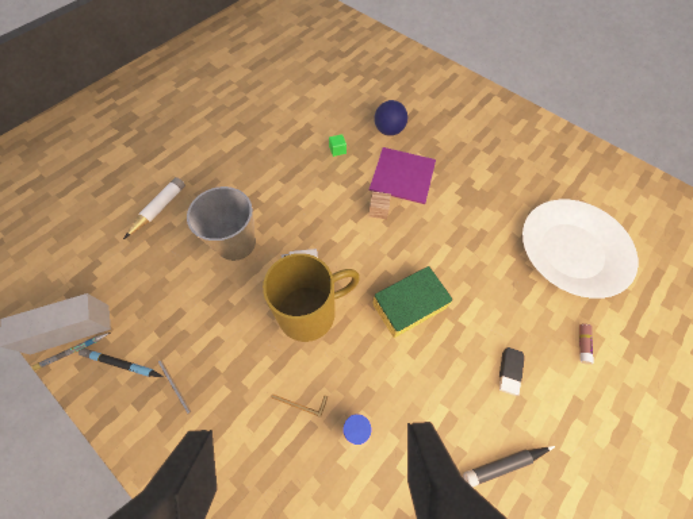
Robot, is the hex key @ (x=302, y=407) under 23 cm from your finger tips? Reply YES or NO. NO
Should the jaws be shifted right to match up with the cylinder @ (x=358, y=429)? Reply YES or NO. YES
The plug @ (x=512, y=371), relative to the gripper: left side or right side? Right
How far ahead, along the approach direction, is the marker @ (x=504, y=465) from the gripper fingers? 246 mm
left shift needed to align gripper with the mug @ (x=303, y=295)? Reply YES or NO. YES
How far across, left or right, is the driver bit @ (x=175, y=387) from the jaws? Left by 189 mm
